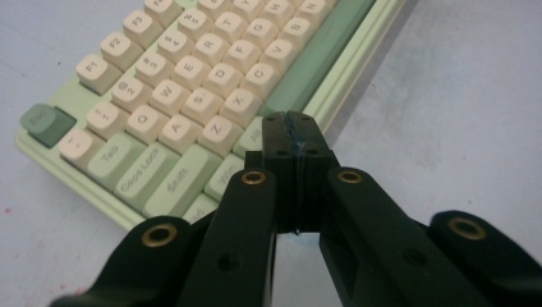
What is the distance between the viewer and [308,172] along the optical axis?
0.278 ft

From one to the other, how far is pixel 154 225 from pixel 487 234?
2.95 inches

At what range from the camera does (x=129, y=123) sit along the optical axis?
14.0 cm

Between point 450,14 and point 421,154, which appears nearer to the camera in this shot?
point 421,154

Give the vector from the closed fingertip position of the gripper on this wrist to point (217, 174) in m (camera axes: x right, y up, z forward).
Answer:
(-0.029, -0.014, 0.018)

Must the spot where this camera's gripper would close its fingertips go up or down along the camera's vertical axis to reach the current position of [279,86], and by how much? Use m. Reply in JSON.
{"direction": "up", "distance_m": 0.030}

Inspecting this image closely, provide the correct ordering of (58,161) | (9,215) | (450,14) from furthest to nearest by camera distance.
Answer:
(450,14) > (9,215) > (58,161)

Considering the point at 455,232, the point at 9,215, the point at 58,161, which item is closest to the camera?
the point at 455,232

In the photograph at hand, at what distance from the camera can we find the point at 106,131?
140 millimetres

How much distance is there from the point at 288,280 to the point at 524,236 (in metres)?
0.110

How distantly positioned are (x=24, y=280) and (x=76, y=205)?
4.3cm

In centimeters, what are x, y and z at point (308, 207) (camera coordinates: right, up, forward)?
(1.2, -1.7, 8.8)

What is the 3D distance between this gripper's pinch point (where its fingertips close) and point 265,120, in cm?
1.1

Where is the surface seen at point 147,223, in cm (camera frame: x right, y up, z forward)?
(-2.9, -1.6, 6.5)

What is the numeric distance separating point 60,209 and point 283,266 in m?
0.134

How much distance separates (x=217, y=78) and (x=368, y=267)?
0.120 meters

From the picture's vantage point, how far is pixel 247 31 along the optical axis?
159 millimetres

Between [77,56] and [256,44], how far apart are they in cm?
15.5

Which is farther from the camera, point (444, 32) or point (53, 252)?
point (444, 32)

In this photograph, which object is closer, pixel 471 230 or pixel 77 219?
pixel 471 230

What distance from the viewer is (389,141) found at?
15.2 centimetres

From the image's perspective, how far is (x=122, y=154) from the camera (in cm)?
13.4

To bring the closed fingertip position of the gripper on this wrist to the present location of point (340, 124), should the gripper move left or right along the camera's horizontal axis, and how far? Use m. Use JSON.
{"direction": "right", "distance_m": 0.035}

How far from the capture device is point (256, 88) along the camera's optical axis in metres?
0.143

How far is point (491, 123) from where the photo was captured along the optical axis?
14.9 cm

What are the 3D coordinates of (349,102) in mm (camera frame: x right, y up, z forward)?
(47, 30, 166)

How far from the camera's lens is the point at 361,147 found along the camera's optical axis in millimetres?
153
